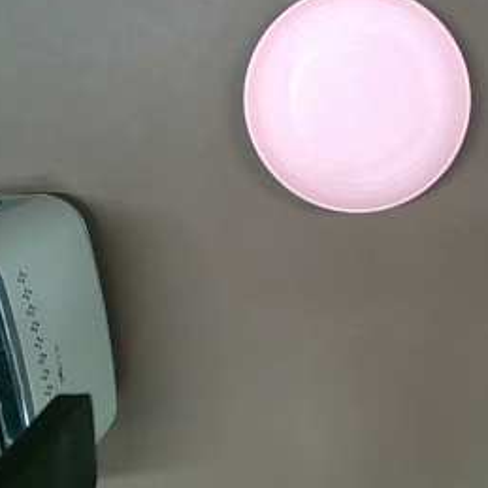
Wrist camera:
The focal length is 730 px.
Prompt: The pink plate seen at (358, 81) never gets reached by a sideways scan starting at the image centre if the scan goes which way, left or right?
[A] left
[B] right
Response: [A]

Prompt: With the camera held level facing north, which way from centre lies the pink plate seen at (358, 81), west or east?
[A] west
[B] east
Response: [B]

